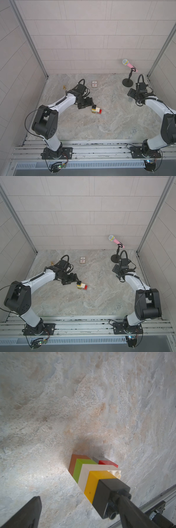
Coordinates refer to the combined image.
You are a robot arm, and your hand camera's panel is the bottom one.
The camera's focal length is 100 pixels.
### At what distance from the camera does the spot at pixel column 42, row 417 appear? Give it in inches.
Estimated at 5.1 inches.

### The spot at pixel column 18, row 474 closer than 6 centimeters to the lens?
No.

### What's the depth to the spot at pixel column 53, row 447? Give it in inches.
5.7 inches from the camera.

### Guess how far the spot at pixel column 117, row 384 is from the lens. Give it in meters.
The depth is 0.183 meters.

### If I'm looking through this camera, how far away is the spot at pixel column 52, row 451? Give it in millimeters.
146 millimeters, roughly.

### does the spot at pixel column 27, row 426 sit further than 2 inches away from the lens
Yes.

